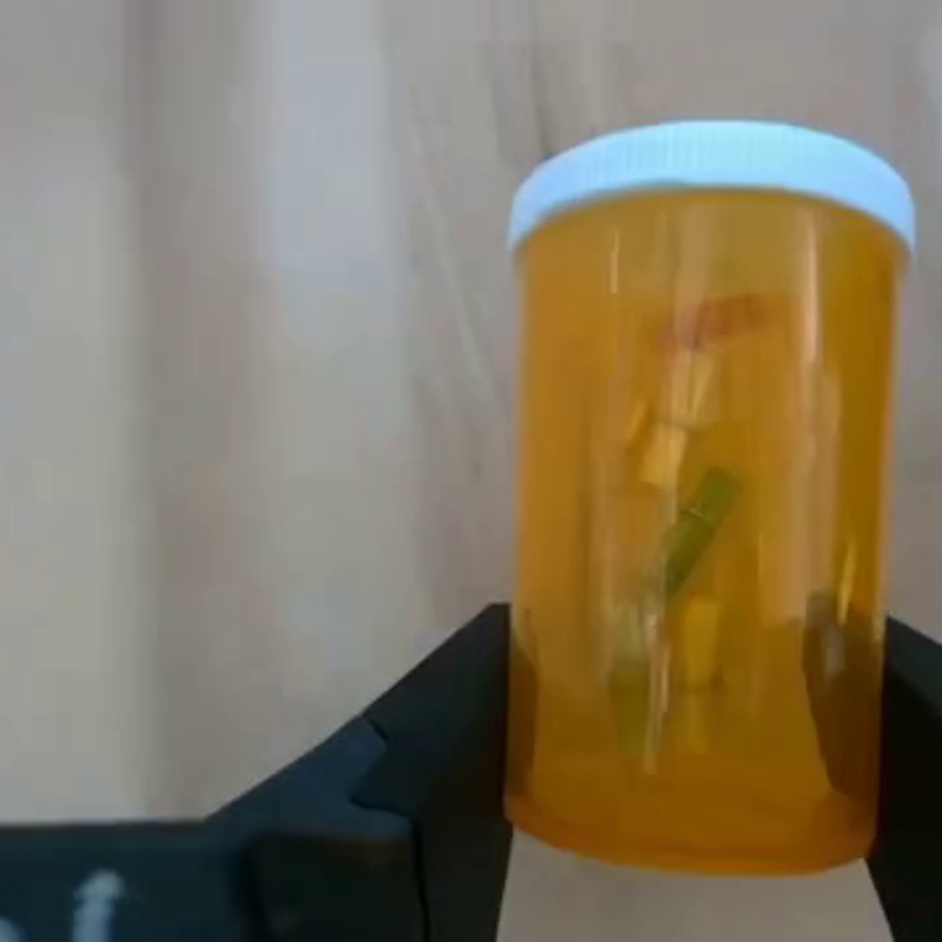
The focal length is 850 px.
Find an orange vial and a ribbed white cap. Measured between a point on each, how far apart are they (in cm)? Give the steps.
Orange vial: at (705, 498), depth: about 7.5 cm
Ribbed white cap: at (713, 179), depth: about 7.6 cm
Difference in the image plane: about 2.9 cm
Depth difference = 7.6 - 7.5 = 0.1 cm
Straight-line distance = sqrt(difference in the image plane^2 + depth difference^2) = sqrt(2.9^2 + 0.1^2) = 2.9 cm
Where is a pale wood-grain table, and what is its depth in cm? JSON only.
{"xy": [82, 422], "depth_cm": 12.6}
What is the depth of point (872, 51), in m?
0.14
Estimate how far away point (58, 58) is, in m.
0.14
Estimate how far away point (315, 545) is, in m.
0.12
